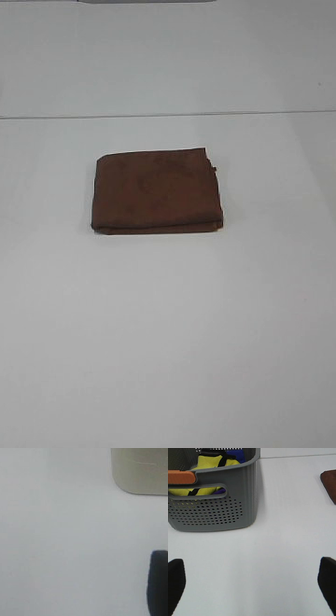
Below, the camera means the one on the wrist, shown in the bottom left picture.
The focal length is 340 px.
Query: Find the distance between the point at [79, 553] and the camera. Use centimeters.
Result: 40.4cm
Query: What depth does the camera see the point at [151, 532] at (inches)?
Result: 16.7in
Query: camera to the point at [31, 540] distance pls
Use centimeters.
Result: 41.0cm
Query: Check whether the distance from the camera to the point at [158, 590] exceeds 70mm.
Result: yes
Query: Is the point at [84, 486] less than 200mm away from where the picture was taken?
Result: no
